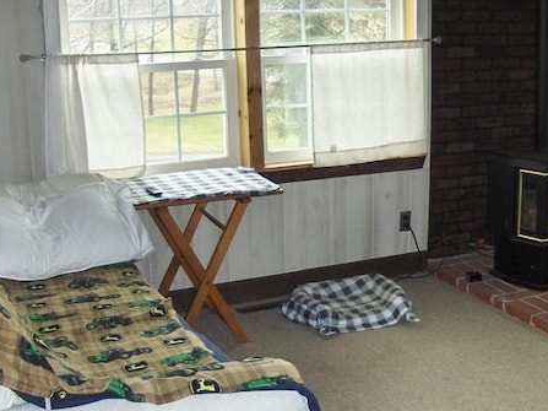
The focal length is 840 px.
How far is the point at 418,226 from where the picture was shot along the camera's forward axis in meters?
4.94

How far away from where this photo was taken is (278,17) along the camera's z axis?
174 inches

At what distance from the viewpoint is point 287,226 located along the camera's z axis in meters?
4.59

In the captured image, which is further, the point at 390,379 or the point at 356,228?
the point at 356,228

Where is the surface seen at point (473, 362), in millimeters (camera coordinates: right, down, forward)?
(888, 697, 3683)

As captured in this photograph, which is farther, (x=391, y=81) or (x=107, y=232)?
(x=391, y=81)

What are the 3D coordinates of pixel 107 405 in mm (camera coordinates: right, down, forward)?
(-376, 451, 1900)

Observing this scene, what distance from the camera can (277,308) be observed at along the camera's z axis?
444 cm

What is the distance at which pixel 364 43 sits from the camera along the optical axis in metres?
4.46

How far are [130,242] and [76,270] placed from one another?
246mm

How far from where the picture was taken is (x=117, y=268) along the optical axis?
3524 millimetres

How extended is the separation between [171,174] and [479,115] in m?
1.95

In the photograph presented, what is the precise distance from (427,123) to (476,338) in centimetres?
140

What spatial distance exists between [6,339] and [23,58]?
87.5 inches

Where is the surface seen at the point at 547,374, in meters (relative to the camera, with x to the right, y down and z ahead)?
(1.17, 0.72, 3.53)

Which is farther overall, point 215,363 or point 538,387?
point 538,387

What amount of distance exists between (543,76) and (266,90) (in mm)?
1505

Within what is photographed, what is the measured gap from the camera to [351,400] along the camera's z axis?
132 inches

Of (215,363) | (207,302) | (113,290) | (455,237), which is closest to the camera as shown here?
(215,363)

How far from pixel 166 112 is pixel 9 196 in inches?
40.6

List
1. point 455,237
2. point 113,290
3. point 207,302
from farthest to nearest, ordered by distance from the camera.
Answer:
point 455,237 > point 207,302 > point 113,290

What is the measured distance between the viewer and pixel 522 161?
169 inches

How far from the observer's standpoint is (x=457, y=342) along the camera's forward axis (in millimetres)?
3903
